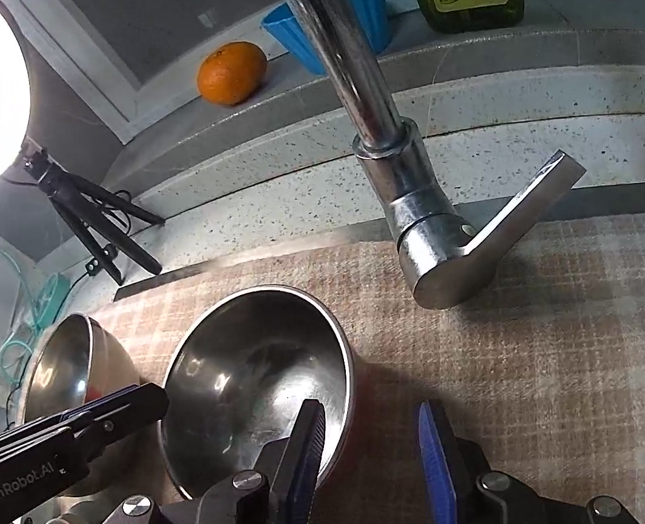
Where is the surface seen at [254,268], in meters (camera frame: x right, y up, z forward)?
(-0.051, -0.004, 0.278)

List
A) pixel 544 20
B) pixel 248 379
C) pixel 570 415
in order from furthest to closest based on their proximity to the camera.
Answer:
1. pixel 544 20
2. pixel 248 379
3. pixel 570 415

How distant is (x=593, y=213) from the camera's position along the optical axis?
0.668 feet

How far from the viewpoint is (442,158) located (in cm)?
30.4

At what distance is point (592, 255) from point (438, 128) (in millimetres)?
194

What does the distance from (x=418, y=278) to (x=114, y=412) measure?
154mm

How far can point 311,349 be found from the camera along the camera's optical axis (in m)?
0.179

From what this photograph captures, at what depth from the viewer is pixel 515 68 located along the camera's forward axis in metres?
0.255

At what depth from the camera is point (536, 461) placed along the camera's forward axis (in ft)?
0.423

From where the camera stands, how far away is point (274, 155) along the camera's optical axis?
0.374 metres

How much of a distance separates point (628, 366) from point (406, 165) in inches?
5.89

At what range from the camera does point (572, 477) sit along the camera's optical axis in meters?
0.116

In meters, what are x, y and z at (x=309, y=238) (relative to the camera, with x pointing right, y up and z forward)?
(-0.011, 0.020, 0.314)

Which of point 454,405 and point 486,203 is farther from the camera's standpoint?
point 486,203

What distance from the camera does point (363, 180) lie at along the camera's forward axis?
333 millimetres

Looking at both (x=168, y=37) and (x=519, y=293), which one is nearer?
(x=519, y=293)

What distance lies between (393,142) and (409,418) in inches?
5.37

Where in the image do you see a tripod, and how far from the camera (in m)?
(70, 197), 0.339 m
